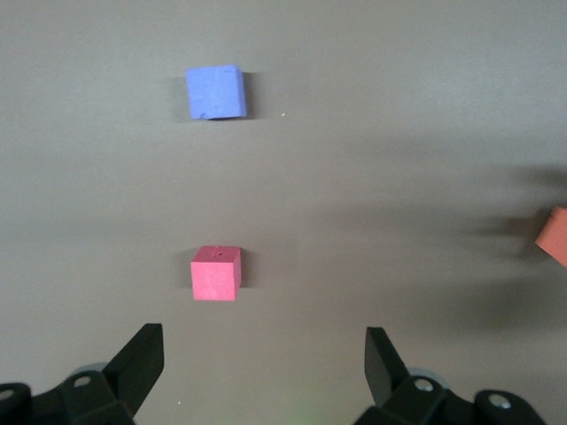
does the spot at column 399, row 266 exceed 10in in distance from the camera
Return a boolean. True
does the spot at column 103, row 353 exceed 10in in distance from the camera
Return a boolean. True
does the spot at column 166, row 151 exceed 9in in distance from the camera
Return a boolean. True
does the spot at column 400, row 250 exceed 50in in distance from the camera
Return a boolean. False
does the spot at column 282, row 409 exceed 10in in distance from the camera
Return a boolean. True
does the spot at column 466, row 139 exceed 8in in distance from the camera
Return a boolean. True
